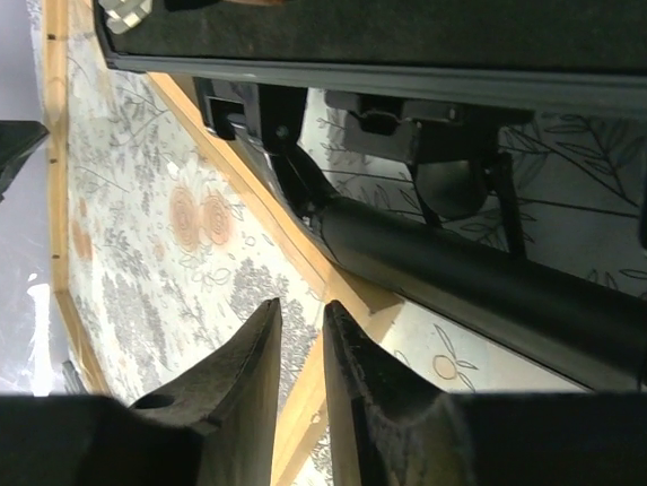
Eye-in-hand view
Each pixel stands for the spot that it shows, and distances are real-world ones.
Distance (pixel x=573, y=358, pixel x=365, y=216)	6.3 cm
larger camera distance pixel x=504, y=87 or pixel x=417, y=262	pixel x=417, y=262
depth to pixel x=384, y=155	9.0 cm
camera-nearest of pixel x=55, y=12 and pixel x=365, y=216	pixel x=365, y=216
